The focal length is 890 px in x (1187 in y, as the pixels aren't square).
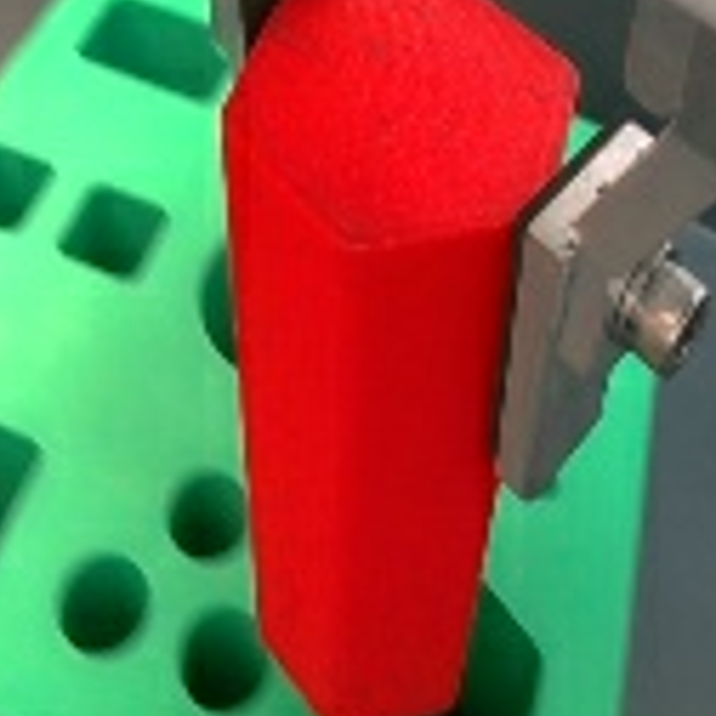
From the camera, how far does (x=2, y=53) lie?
0.398 m

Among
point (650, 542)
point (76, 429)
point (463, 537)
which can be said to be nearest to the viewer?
point (463, 537)

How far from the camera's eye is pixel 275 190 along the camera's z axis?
11.7 cm

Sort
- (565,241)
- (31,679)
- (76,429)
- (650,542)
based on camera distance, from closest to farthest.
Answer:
1. (565,241)
2. (31,679)
3. (76,429)
4. (650,542)

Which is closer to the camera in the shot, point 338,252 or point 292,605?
point 338,252

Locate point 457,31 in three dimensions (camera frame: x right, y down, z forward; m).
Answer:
(0.015, -0.036, 0.134)

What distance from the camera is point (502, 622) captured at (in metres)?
0.228

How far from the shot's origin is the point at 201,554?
0.835 feet

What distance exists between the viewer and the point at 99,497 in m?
0.229

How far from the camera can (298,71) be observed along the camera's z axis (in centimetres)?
12.7

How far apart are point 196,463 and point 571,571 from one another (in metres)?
0.102

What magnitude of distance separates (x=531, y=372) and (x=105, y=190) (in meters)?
0.205

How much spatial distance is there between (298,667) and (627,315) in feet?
0.299

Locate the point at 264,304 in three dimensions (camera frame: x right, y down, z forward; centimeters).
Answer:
(-1.3, -0.6, 13.0)

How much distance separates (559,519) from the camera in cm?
24.0

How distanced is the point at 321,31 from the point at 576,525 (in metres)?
0.144

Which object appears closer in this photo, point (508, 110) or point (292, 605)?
point (508, 110)

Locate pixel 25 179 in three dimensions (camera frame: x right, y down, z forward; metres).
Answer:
(-0.109, -0.044, 0.298)

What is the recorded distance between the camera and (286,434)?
0.458 ft

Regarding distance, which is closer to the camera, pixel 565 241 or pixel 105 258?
pixel 565 241

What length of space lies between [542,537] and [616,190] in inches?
5.63

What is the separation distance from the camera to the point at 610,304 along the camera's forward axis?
107 mm

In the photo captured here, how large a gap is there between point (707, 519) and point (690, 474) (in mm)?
15
